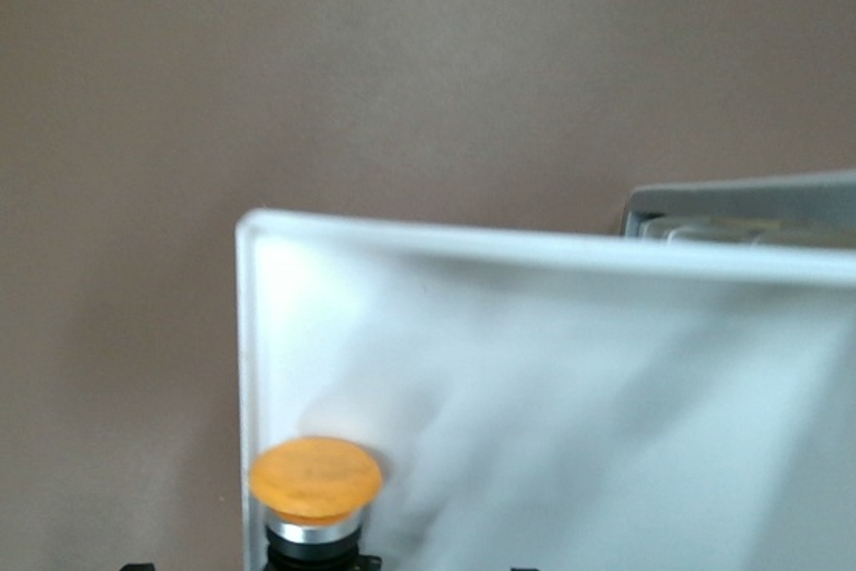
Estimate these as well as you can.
Input: camera to the orange cap distance pls
A) 174 mm
B) 101 mm
Output: A) 174 mm
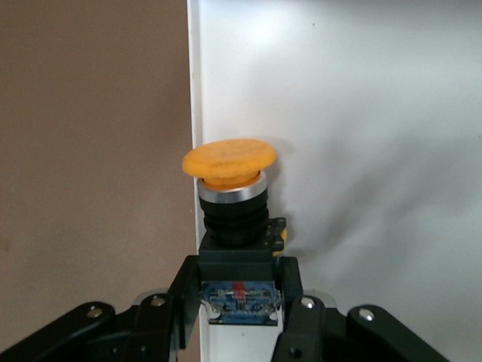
Input: camera to the orange cap distance pls
A) 40 mm
B) 73 mm
C) 242 mm
D) 133 mm
Output: D) 133 mm
